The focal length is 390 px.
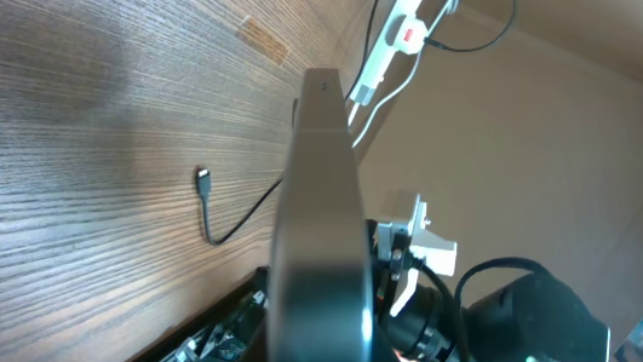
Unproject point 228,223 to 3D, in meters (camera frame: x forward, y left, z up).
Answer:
(0.449, 0.106, -0.048)

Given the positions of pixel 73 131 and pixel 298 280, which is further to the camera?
pixel 73 131

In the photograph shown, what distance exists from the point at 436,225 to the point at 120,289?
2.837 ft

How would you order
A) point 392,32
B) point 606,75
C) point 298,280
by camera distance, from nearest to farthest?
point 298,280, point 392,32, point 606,75

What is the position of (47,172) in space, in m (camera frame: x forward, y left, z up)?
(0.194, 0.136, 0.004)

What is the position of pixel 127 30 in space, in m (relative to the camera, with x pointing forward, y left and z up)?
(0.189, 0.095, 0.074)

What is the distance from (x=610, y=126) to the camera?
0.89 metres

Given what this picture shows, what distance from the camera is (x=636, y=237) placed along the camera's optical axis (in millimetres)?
918

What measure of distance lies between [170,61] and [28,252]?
0.427ft

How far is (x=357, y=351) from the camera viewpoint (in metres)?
0.06

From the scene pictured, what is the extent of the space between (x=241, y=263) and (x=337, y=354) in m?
0.54

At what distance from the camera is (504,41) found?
3.041 ft

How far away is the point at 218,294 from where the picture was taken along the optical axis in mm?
566

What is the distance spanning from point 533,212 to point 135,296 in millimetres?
933

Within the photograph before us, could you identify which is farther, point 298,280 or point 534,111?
point 534,111

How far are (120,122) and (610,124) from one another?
103.3 centimetres

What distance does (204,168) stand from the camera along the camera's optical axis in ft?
1.08

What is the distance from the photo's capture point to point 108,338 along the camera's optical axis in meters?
0.34

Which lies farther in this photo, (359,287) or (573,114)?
(573,114)

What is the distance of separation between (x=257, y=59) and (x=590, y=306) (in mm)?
1055

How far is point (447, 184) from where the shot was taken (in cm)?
102.0

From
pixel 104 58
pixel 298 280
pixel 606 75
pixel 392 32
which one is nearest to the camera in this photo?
pixel 298 280

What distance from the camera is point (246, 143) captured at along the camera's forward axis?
0.38m
